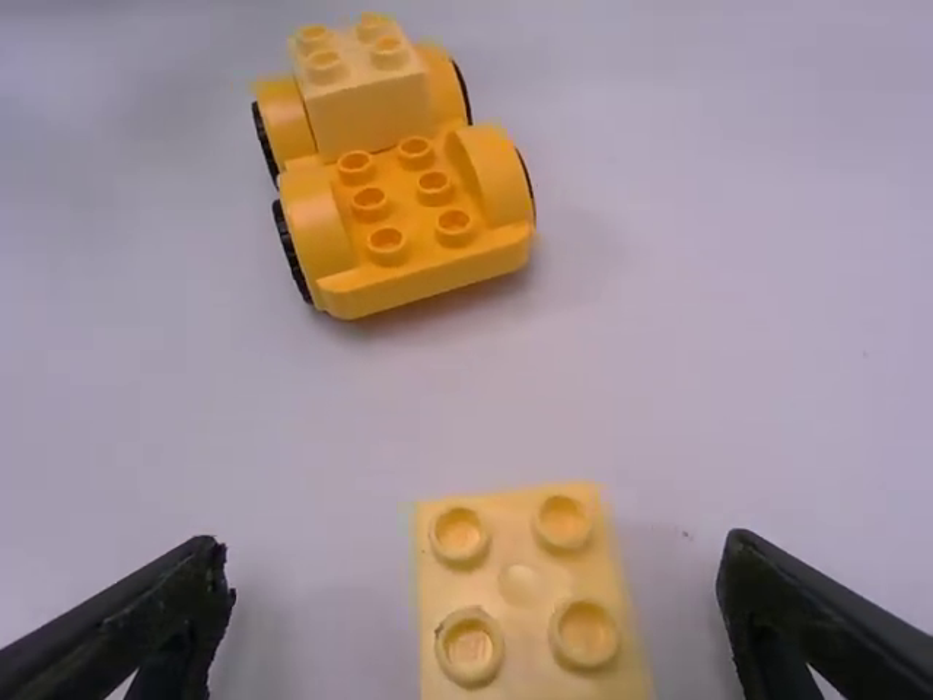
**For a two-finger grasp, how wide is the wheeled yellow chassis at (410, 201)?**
I'd put it at 0.054m.

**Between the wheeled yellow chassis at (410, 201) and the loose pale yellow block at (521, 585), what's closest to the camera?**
The loose pale yellow block.

